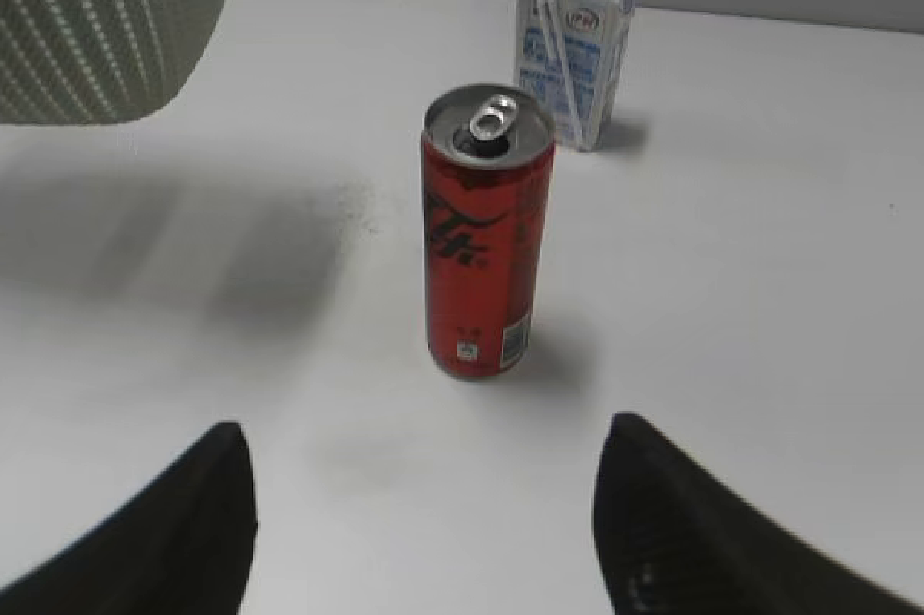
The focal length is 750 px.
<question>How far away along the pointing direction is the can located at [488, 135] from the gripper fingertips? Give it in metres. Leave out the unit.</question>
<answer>0.200</answer>
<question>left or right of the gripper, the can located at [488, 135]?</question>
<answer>right</answer>
